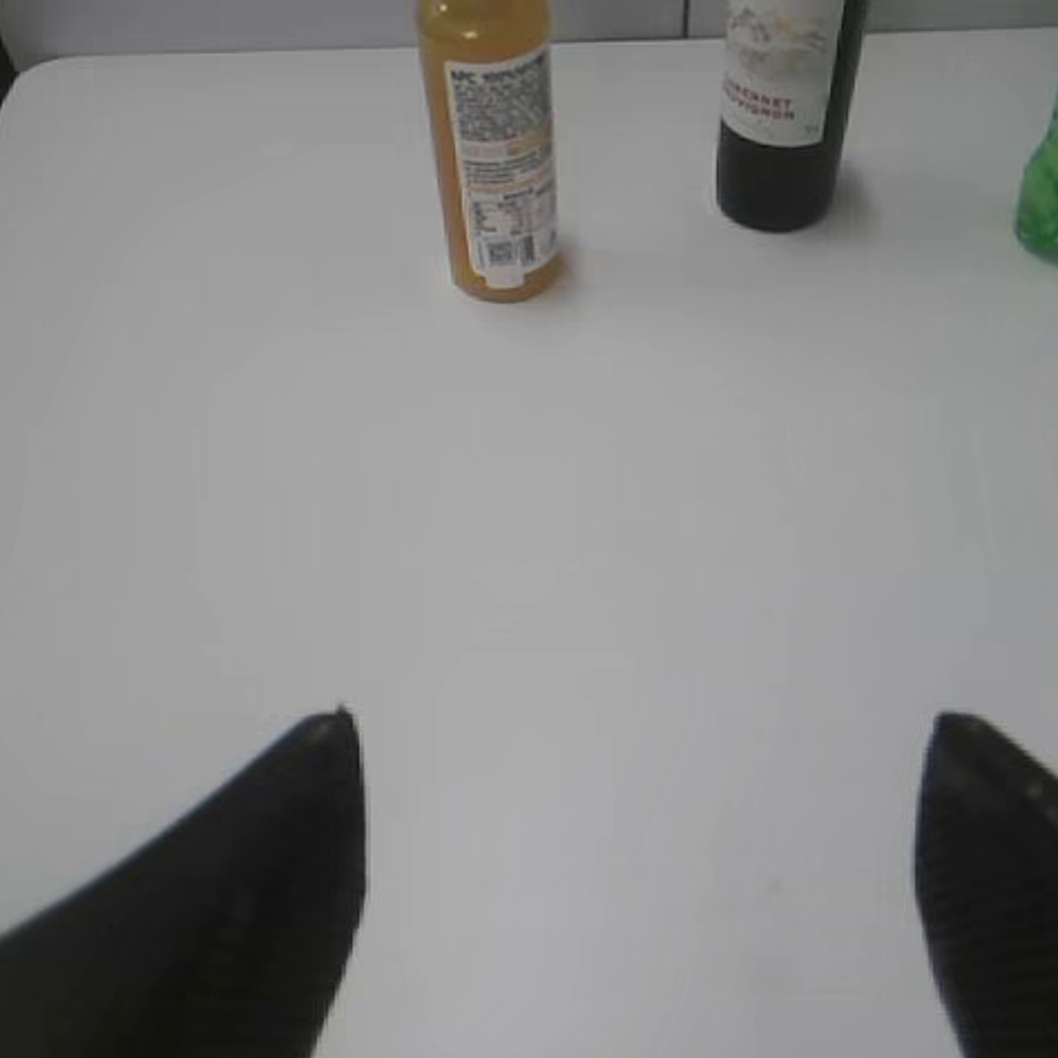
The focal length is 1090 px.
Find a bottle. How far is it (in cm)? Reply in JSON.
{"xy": [483, 45], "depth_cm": 39.8}
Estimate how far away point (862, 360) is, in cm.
46.6
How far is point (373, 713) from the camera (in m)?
0.36
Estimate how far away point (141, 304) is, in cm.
48.6
